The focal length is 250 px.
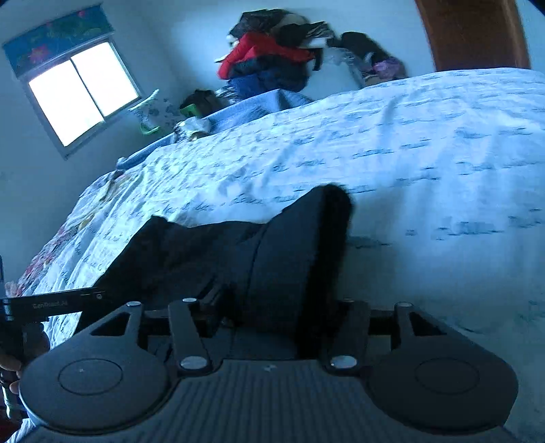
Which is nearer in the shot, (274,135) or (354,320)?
(354,320)

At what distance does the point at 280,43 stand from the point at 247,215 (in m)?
1.786

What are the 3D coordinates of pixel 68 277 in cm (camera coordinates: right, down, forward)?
(-46.2, 10.8, 42.8)

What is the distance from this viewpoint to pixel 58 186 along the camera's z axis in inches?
67.30

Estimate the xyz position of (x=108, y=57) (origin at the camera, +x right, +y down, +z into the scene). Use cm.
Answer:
(-185.3, -192.4, 191.6)

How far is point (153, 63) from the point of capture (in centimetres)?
231.0

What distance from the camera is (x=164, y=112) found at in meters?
2.224

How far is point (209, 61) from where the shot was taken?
2256 millimetres

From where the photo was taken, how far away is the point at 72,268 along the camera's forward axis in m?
0.451

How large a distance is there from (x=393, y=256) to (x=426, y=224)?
0.036 metres

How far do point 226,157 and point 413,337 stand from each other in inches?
17.55

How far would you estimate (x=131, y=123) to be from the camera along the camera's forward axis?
221.7 cm

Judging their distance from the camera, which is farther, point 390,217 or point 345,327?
point 390,217

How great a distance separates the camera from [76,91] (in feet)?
5.710

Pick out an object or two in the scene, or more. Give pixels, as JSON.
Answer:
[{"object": "window", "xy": [82, 92]}]

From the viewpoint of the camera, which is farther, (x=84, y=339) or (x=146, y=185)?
(x=146, y=185)

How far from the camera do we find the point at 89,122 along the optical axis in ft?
6.278

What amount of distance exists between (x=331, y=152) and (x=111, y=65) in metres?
3.053
